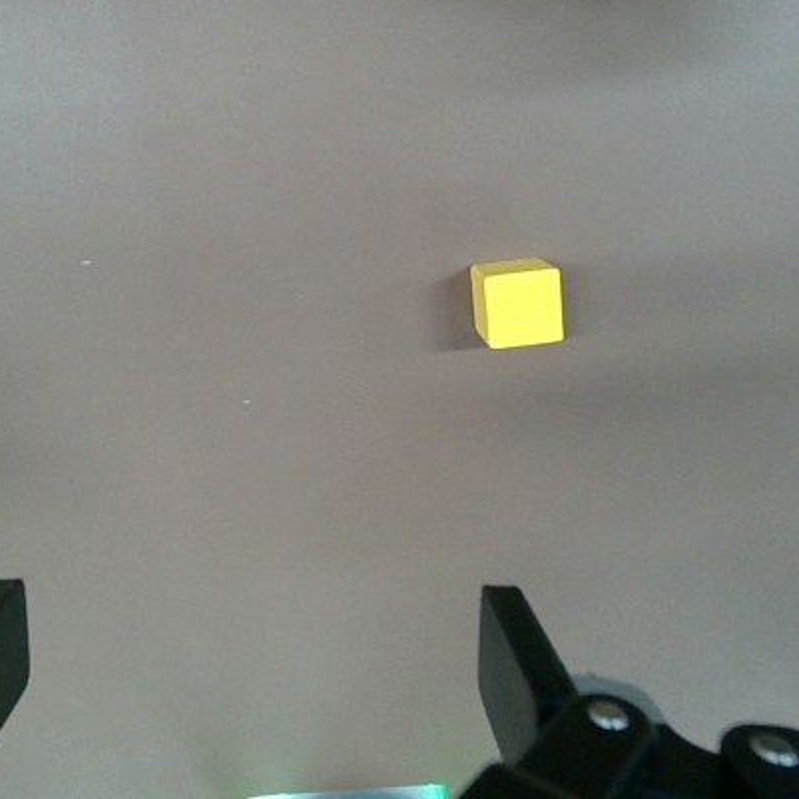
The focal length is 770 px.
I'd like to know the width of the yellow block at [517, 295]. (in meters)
Probably around 0.054 meters.
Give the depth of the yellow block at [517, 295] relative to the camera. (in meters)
Roughly 0.497 meters.
